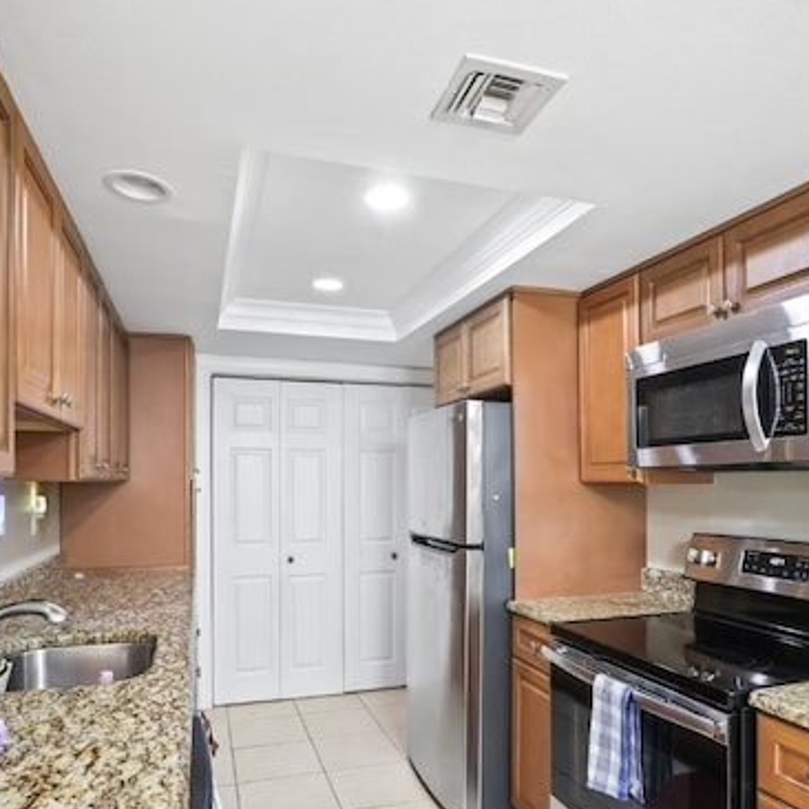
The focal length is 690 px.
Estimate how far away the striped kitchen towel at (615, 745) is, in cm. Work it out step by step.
Edges: (619, 679), (616, 800)
Physical size ≈ 32.7 cm
Size in the image = sqrt((619 - 616)^2 + (800 - 679)^2) = 121 px
Distance from the camera = focal length * physical size / size in the image = 690 * 32.7 / 121 = 186.5 cm
